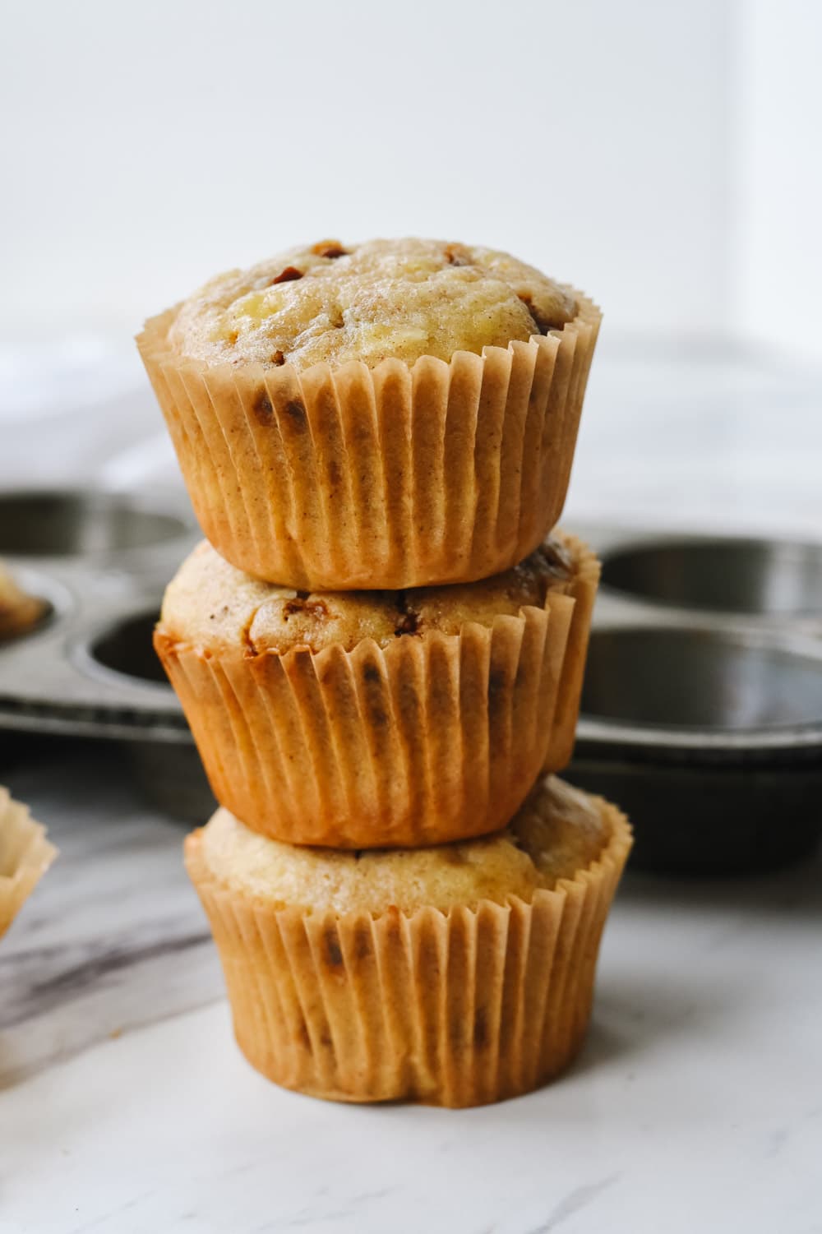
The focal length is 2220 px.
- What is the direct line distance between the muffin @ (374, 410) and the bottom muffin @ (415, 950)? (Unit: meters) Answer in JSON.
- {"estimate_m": 0.087}
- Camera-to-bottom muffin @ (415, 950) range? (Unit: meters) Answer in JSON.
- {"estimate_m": 0.352}
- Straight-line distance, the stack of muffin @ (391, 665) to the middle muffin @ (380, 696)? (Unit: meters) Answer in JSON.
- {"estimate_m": 0.007}
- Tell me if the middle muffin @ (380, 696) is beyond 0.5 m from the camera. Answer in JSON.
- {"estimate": false}
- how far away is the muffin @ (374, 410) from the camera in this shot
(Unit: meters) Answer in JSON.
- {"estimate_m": 0.329}
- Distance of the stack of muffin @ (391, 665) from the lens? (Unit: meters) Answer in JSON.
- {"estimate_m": 0.340}
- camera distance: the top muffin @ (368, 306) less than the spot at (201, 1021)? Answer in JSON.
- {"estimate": true}
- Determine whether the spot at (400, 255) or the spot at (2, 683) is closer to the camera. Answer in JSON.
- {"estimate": "spot at (400, 255)"}
